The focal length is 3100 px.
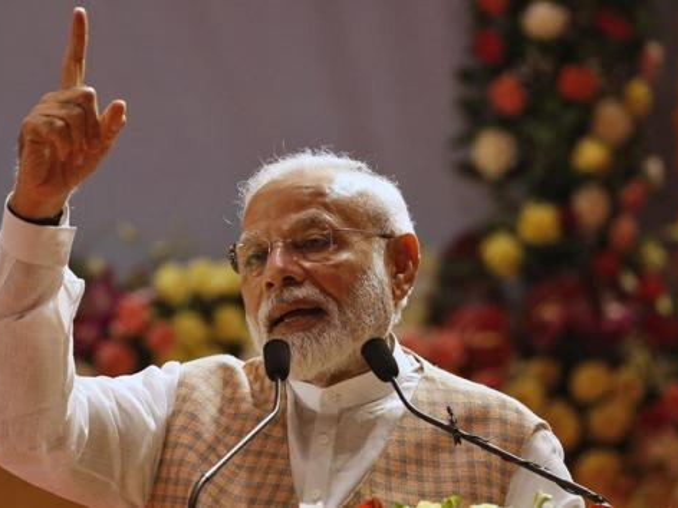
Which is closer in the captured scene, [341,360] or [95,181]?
[341,360]

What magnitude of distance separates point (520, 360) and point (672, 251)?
6.59 ft

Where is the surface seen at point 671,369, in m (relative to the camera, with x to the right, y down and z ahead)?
(1.36, 0.47, 12.66)

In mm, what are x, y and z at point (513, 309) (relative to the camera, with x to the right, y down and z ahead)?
(781, 248, 13873)

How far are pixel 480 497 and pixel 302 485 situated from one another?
45 centimetres

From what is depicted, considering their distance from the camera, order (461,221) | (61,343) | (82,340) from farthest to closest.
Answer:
(461,221) > (82,340) > (61,343)

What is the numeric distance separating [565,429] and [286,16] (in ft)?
9.52

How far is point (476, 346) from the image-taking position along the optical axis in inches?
492

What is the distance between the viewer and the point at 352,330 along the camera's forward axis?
727 centimetres

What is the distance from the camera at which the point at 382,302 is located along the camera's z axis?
7.49 meters

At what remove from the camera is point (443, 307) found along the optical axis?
1371cm

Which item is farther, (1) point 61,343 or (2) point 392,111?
(2) point 392,111

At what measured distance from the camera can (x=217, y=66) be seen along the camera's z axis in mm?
14036

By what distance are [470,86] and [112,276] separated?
253 cm

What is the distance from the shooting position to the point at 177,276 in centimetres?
1216

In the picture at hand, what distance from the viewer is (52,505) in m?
11.8

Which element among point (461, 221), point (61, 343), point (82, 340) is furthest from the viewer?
point (461, 221)

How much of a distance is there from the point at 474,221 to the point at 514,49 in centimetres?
91

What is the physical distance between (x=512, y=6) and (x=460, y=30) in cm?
65

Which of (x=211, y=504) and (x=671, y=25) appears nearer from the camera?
(x=211, y=504)

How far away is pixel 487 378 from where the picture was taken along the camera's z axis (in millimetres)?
12238

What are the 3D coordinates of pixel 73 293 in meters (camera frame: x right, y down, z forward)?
(-0.57, 0.09, 6.67)

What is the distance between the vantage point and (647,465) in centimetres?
1249
